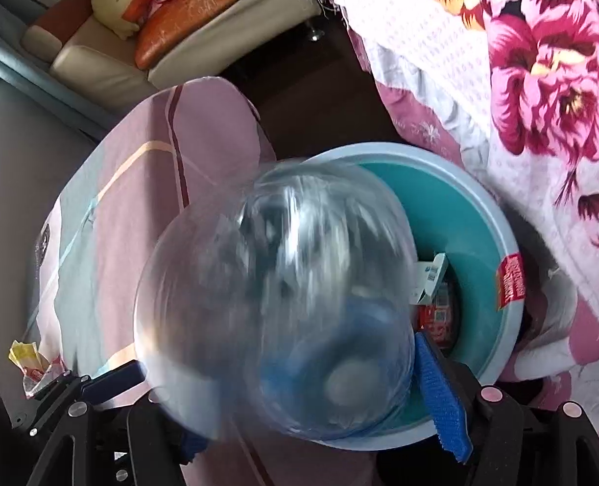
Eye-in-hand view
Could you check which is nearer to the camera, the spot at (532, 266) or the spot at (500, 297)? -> The spot at (500, 297).
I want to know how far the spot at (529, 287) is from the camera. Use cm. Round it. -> 28 centimetres.
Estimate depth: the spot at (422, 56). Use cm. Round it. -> 25 centimetres.
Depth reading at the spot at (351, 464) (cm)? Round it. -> 26 centimetres.
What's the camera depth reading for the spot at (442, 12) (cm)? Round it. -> 17 centimetres.
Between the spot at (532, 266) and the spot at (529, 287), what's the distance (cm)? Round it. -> 4 centimetres.
